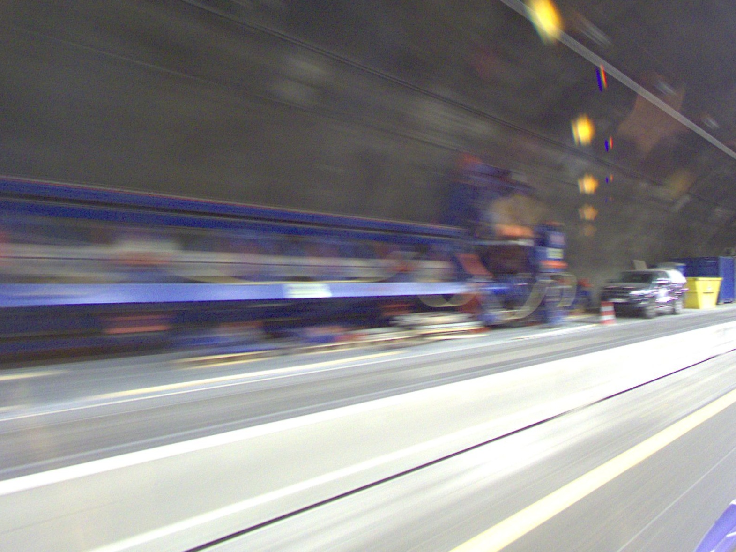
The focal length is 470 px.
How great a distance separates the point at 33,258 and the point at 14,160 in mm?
2426

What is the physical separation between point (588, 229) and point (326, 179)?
14348 millimetres

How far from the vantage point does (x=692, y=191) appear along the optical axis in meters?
24.2

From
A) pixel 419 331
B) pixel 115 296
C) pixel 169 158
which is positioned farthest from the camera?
pixel 419 331

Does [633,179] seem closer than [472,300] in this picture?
No

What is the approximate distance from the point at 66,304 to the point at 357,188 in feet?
24.6

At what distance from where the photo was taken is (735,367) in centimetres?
758

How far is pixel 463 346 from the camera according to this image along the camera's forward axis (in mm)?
9764

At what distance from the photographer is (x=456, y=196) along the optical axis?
13.4 meters

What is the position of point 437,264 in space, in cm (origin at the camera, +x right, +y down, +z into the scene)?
(179, -27, 1199)

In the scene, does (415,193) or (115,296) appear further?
(415,193)

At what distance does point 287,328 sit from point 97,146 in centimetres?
493

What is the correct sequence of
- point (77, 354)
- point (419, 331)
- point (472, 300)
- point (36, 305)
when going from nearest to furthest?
1. point (36, 305)
2. point (77, 354)
3. point (419, 331)
4. point (472, 300)

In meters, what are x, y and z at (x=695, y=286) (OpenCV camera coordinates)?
(15.94, 0.49, 22.43)

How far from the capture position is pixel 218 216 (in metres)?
8.28

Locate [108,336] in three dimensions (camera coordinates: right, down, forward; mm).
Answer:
(-4305, 966, 7776)

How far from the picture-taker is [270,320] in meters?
11.2

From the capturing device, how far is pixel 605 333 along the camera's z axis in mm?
12012

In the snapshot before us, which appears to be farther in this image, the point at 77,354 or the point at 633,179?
the point at 633,179

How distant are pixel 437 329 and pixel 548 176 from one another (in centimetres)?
896

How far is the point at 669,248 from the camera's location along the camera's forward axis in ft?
91.1

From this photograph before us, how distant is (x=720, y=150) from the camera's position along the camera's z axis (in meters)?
21.1

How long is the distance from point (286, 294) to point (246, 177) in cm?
329
